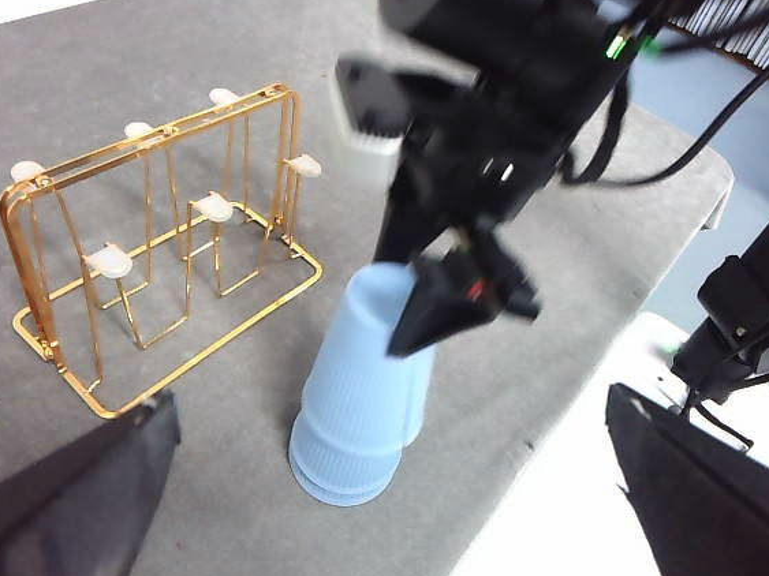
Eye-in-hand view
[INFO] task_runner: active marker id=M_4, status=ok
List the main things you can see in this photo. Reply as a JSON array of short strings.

["gold wire cup rack", "light blue cups", "black robot arm", "grey table surface", "black cable"]

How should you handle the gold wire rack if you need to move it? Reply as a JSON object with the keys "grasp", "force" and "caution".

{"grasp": "close the fingers around a top rail", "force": "gentle but firm", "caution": "avoid bending the thin wires or snagging the fingers in them"}

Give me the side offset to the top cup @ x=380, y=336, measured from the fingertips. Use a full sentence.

Compared with the fingertips, the top cup @ x=380, y=336 sits off to the side by 0.9 centimetres to the left.

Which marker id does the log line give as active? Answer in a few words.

M_4

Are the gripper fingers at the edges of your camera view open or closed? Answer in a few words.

They are open.

